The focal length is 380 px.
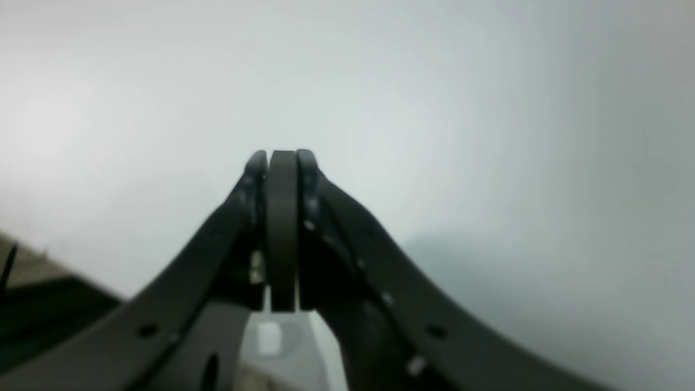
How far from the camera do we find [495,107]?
0.570 feet

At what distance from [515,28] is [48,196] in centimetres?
22.2

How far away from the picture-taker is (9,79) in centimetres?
15.6

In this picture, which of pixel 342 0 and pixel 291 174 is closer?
pixel 291 174

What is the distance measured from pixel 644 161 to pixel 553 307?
0.077 m

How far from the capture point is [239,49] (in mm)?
166

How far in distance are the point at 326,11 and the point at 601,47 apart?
12.6 cm

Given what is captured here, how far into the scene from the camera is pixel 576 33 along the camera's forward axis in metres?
0.180

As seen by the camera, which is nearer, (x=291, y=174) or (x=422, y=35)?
(x=291, y=174)

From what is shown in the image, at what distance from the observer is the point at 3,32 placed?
157 mm

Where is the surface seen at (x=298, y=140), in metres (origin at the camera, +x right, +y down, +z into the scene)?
(-0.022, -0.024, 0.165)

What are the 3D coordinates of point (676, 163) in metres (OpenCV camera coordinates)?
(0.146, -0.014, 0.179)

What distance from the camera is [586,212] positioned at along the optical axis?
17.4cm

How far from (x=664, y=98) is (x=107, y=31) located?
255mm

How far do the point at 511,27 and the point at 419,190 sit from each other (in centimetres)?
8.5

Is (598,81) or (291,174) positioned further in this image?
(598,81)

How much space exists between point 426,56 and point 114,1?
0.475 ft

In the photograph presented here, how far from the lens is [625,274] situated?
0.173 m

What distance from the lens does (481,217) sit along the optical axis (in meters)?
0.170

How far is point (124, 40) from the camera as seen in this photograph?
0.532 feet

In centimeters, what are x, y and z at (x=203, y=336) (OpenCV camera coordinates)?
(-2.5, 2.5, 6.3)
